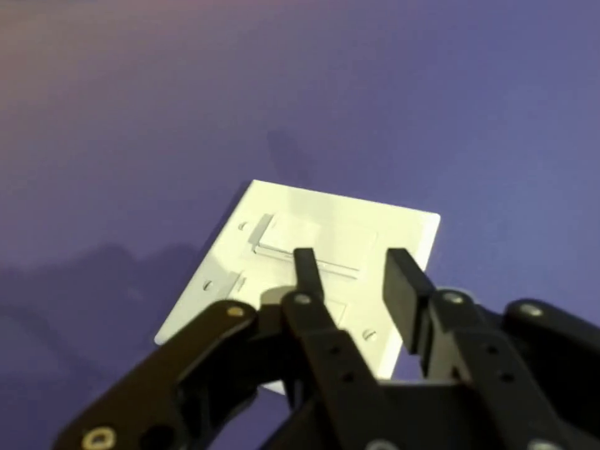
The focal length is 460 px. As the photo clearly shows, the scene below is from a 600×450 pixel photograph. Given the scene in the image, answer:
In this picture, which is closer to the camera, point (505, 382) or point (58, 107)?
point (505, 382)

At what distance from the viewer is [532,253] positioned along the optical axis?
0.817 ft

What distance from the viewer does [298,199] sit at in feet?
0.95

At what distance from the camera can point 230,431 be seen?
219 millimetres

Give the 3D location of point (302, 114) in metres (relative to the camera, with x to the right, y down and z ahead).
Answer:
(0.002, -0.085, 0.351)

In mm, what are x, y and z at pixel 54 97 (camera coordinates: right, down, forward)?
(-240, -125, 433)

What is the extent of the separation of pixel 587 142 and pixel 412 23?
18.1cm

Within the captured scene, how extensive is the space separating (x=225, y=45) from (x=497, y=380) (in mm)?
416

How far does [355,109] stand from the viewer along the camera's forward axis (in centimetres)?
34.2

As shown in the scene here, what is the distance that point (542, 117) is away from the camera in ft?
0.99

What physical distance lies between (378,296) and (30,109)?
38.4 cm

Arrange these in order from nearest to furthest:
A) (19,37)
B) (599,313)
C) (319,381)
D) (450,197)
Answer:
(319,381), (599,313), (450,197), (19,37)

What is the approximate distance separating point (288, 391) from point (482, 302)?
0.488 ft

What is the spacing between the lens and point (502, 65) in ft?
1.11

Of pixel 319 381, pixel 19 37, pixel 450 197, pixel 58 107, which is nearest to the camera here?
pixel 319 381

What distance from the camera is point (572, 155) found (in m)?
0.28

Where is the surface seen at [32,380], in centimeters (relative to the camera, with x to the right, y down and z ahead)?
(-15.2, 8.8, 25.1)

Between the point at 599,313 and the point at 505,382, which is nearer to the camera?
the point at 505,382

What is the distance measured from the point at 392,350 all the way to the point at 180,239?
15.2cm

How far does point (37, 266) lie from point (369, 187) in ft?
0.75

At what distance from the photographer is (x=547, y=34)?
0.35 metres

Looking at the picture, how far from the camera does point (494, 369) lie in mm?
93

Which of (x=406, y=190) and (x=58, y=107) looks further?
(x=58, y=107)
